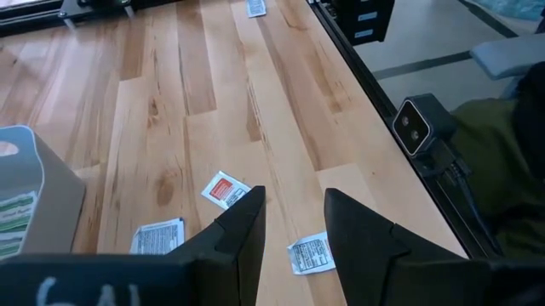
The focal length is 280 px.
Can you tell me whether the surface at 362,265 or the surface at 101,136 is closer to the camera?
The surface at 362,265

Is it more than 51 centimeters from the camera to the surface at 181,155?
No

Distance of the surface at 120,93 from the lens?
38.2 centimeters

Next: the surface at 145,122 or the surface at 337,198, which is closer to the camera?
The surface at 337,198

